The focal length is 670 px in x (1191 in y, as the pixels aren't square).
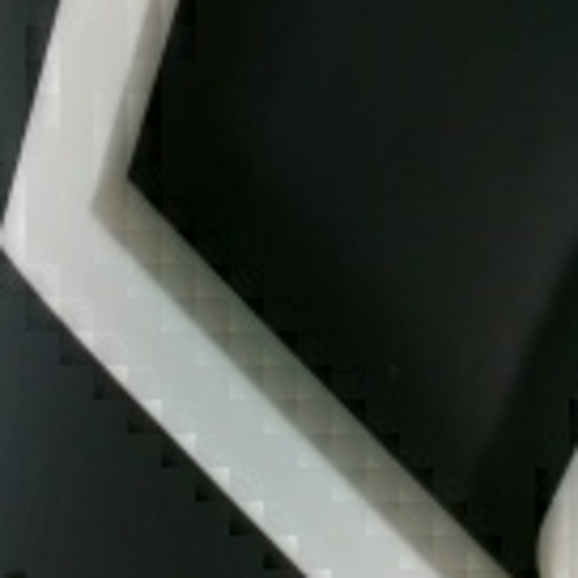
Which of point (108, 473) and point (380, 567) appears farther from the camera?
point (108, 473)

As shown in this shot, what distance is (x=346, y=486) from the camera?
7.36 inches

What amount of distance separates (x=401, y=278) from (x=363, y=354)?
0.71 inches

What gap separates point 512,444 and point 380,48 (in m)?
0.080

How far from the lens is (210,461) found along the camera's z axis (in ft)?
0.628

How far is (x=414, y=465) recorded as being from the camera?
0.215m

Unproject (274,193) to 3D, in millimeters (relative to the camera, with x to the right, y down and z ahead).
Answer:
(-5, -17, 207)

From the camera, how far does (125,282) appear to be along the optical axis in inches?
7.40

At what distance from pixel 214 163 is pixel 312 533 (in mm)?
70

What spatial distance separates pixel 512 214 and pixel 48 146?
0.133 meters

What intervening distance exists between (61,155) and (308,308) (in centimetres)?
7.8

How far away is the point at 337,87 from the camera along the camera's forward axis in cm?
20.0

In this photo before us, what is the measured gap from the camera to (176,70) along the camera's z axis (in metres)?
0.204

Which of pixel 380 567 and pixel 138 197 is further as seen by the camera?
pixel 138 197

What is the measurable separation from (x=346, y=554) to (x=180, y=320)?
0.059m

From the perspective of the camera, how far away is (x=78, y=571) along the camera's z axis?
23.5 cm

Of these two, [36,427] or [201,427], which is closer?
[201,427]

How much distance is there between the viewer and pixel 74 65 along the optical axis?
7.02 inches

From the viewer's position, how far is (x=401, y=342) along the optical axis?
20.9cm

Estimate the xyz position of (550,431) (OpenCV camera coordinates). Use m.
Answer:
(0.080, 0.024, 0.208)

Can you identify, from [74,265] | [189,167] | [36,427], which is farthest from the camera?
[36,427]

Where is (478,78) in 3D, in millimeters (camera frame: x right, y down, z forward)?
(54, -34, 196)

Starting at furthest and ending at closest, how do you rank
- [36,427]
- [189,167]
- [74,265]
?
[36,427] → [189,167] → [74,265]
